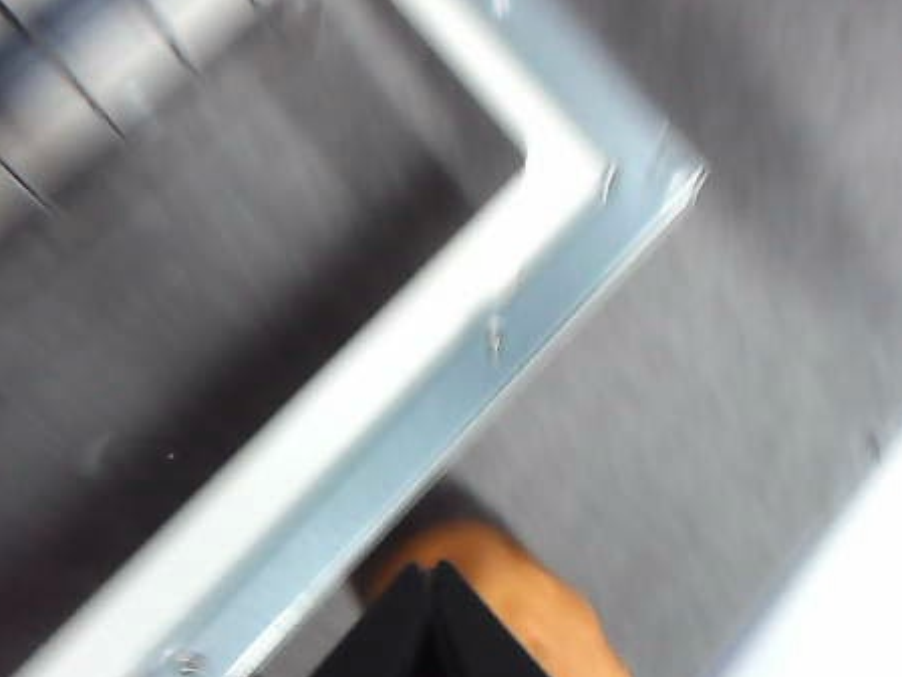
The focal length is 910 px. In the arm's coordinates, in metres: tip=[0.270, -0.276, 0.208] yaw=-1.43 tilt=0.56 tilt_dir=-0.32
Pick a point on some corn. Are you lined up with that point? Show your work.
Corn: at (546, 611)
Going straight down, the gripper lands at: (303, 539)
Offset right in the picture: about 0.075 m
Offset up in the picture: about -0.024 m
Picture right, in the arm's axes = (cos(yaw), sin(yaw)) = (cos(-1.43), sin(-1.43)) = (0.140, -0.990)
Picture up, in the arm's axes = (-sin(yaw), cos(yaw)) = (0.990, 0.140)
Move = offset right * picture right + offset up * picture up = 0.075 * (0.140, -0.990) + (-0.024) * (0.990, 0.140) = (-0.013, -0.078) m
Target = tip + move = (0.270, -0.276) + (-0.013, -0.078) = (0.257, -0.354) m
Distance to move = sqrt((-0.013)^2 + (-0.078)^2) = 0.079 m
Lined up (within 0.02 m)? 0.079 >= 0.02, so no
